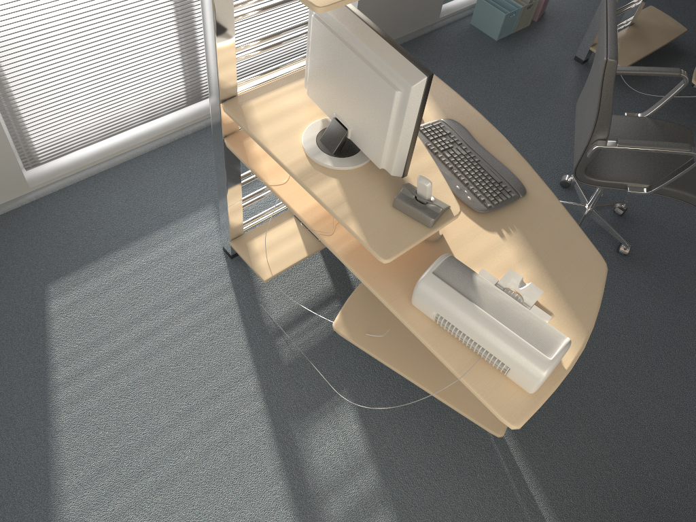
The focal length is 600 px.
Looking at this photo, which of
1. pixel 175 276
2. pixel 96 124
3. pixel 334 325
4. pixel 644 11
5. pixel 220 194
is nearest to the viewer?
pixel 334 325

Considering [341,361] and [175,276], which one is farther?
[175,276]

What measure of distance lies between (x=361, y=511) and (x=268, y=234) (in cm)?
122

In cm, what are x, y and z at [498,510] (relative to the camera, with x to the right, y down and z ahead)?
(55, 91, 221)

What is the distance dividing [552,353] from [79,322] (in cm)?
187

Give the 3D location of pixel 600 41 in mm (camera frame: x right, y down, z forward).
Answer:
(1018, -887, 2431)

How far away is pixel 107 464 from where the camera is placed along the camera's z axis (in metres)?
2.15

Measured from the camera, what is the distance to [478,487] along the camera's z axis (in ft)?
7.38

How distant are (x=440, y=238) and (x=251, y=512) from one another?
3.80ft

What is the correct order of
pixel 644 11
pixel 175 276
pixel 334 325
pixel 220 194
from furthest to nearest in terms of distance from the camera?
pixel 644 11 > pixel 175 276 > pixel 220 194 > pixel 334 325

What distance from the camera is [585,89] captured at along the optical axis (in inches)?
109

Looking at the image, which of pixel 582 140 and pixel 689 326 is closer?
pixel 582 140

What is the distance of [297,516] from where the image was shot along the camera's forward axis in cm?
212

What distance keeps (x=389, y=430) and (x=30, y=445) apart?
1.32 metres

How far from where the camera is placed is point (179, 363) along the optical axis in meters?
2.42

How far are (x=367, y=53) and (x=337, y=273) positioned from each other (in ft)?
4.16

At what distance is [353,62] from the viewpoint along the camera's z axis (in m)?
1.73

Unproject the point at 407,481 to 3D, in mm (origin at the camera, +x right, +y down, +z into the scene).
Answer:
(220, 817, 2234)

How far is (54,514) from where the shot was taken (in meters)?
2.04

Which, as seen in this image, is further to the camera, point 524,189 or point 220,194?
point 220,194

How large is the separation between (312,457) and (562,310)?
106 cm

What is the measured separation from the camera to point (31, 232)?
2728mm

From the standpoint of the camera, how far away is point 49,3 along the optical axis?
2.39 metres
